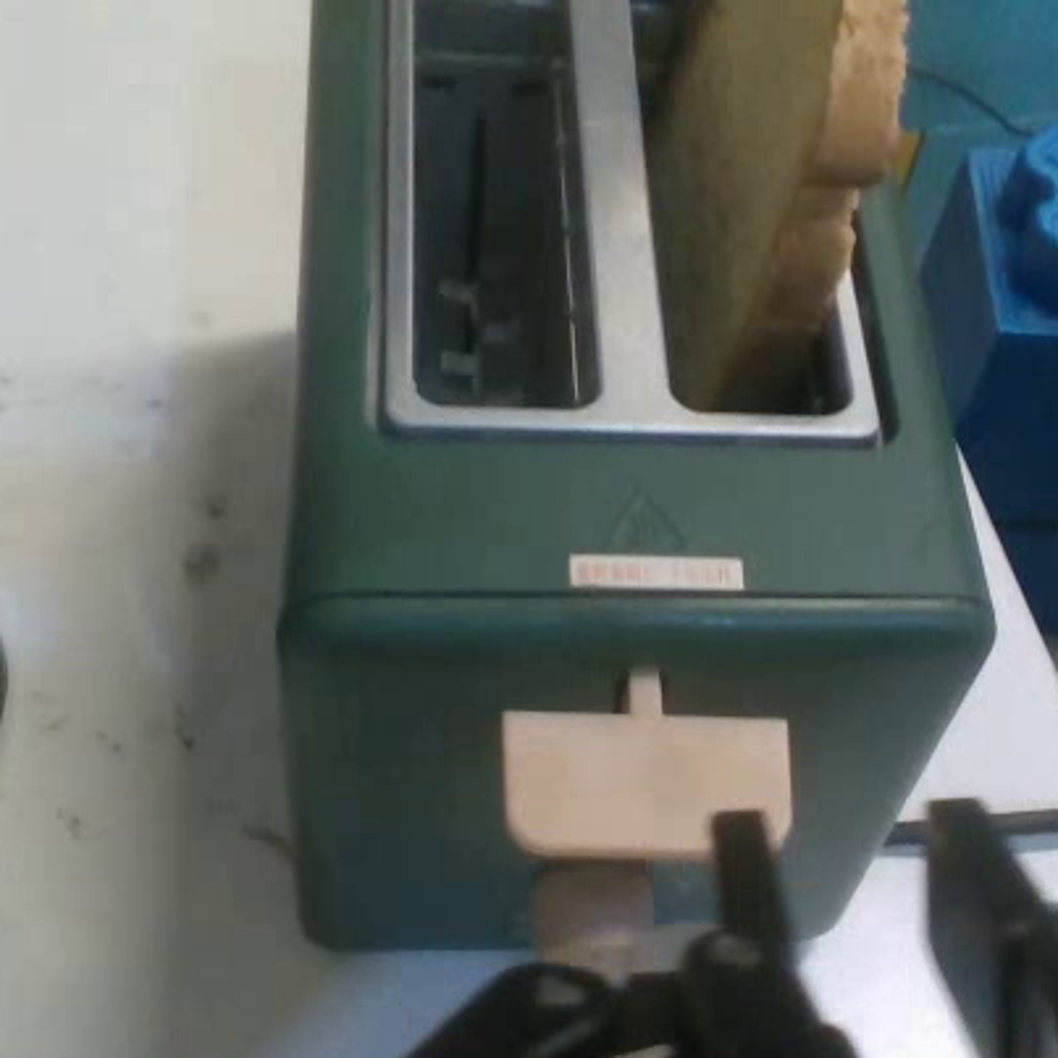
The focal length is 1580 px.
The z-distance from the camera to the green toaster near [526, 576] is twenty-seven centimetres.
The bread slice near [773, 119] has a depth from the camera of thirty-two centimetres.
